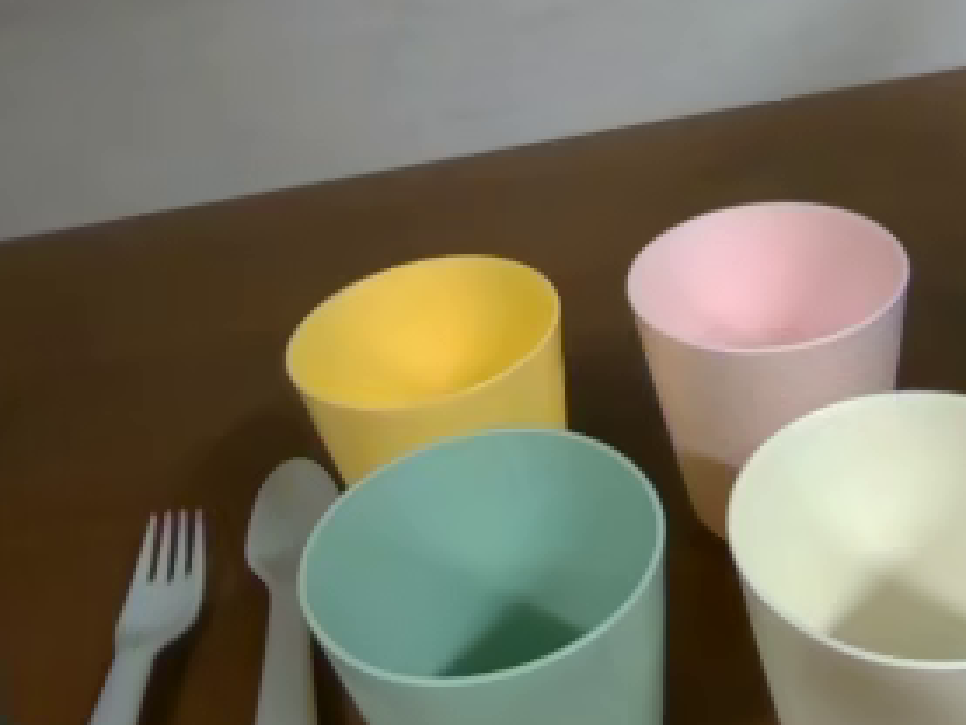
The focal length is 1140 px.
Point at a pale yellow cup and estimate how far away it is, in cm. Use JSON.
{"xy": [423, 353], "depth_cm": 35.2}
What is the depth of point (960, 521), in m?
0.262
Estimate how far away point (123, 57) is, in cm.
59.2
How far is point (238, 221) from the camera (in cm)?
61.0
